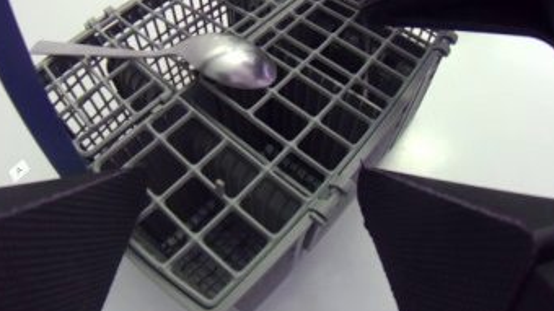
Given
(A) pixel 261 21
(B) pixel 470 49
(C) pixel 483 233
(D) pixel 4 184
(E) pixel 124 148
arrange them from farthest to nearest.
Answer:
(B) pixel 470 49 > (D) pixel 4 184 > (A) pixel 261 21 > (E) pixel 124 148 > (C) pixel 483 233

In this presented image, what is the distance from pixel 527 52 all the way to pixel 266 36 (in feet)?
1.054

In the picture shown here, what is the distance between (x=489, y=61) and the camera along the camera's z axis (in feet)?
1.035

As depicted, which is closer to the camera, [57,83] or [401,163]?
[57,83]

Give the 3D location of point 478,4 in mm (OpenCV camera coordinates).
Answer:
(72, -49, 108)

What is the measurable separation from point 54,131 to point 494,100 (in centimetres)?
33.2

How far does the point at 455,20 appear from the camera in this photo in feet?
0.374

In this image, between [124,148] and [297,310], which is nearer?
[124,148]

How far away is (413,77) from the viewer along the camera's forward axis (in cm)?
15.2

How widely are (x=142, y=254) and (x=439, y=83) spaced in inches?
11.09

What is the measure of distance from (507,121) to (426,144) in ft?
0.295

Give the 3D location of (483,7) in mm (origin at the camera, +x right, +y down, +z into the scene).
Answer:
(74, -48, 108)

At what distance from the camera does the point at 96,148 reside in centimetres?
13.1

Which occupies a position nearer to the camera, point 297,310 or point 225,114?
point 225,114

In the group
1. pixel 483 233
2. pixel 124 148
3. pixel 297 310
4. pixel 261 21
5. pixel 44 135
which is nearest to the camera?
pixel 483 233

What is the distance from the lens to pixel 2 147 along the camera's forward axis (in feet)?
0.871

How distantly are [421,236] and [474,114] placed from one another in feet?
0.845

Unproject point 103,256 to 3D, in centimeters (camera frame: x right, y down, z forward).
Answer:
(-4.1, 2.6, 8.1)

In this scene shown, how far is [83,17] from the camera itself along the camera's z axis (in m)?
0.347

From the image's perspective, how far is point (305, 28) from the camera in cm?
17.0

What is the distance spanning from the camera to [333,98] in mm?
143

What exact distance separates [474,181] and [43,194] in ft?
0.910

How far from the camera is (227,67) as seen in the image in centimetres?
14.0
